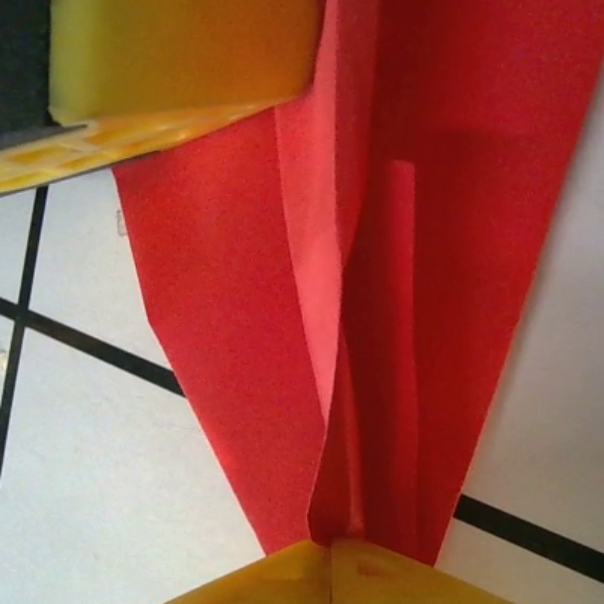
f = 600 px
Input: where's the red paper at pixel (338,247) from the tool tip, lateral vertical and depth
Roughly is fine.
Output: 0in right, 2in up and 1in forward
